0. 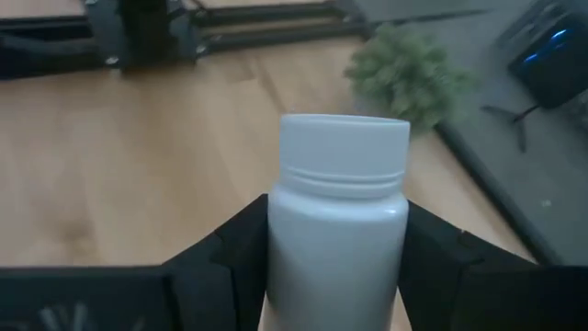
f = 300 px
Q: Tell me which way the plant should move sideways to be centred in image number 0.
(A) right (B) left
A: B
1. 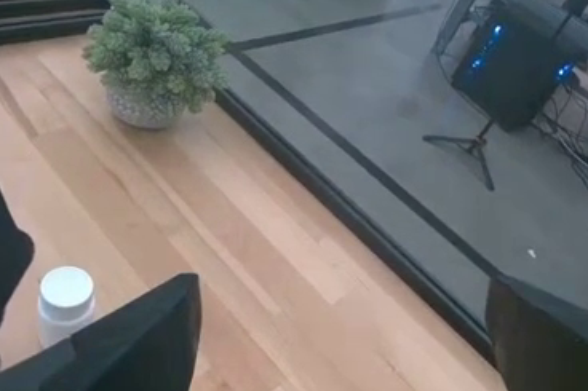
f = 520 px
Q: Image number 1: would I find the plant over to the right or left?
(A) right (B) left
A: B
